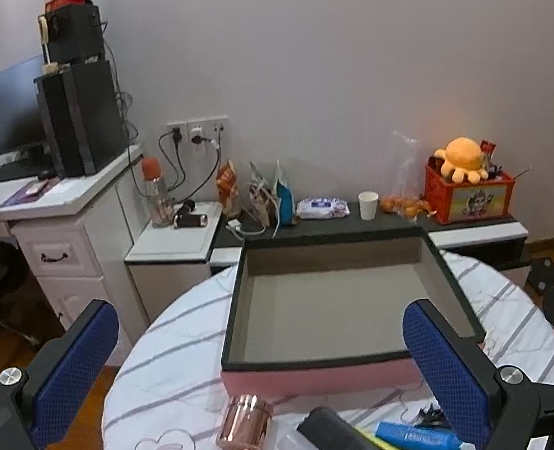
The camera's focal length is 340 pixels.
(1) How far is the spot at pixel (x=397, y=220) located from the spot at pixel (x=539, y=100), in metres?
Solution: 0.913 m
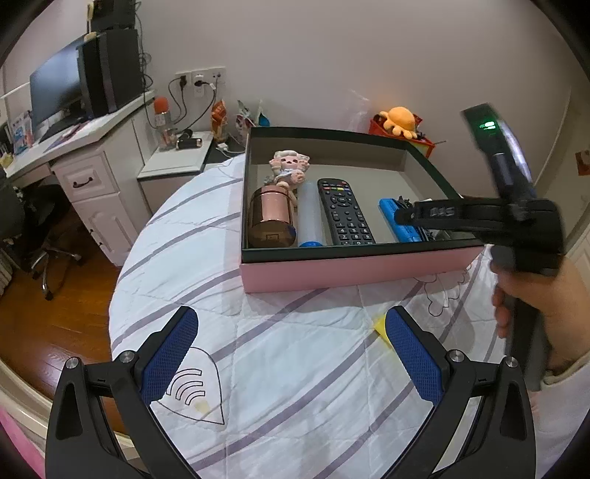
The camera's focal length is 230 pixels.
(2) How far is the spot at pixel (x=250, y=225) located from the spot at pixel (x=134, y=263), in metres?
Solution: 0.140 m
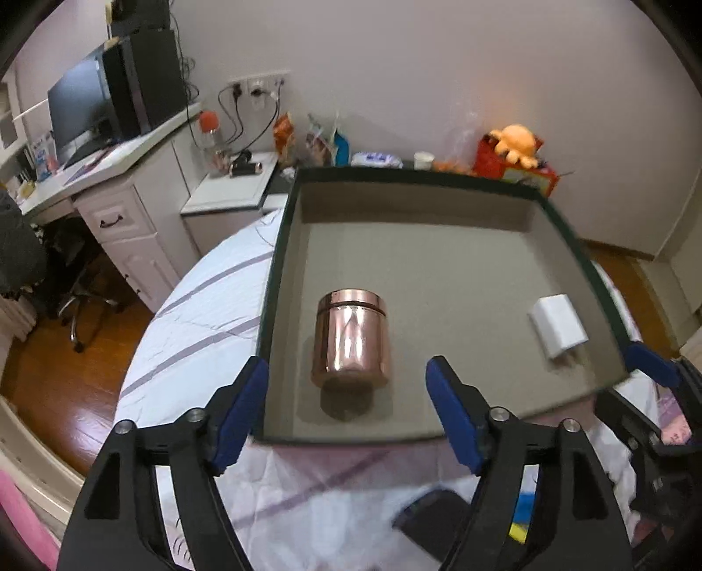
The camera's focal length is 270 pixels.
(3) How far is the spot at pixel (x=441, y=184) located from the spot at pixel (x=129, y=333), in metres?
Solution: 1.354 m
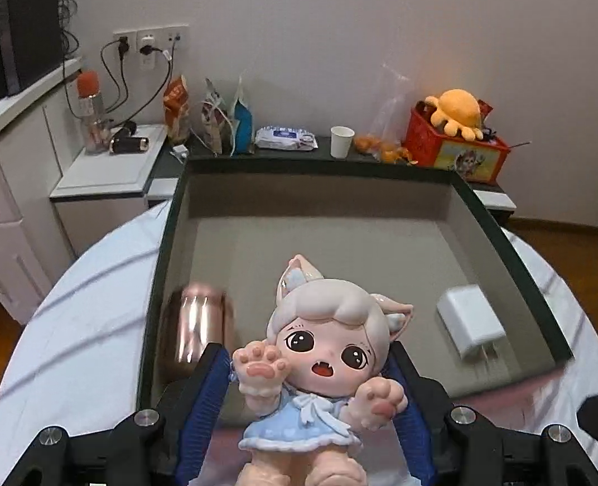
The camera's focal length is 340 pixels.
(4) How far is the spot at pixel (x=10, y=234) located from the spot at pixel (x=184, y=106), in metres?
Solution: 0.642 m
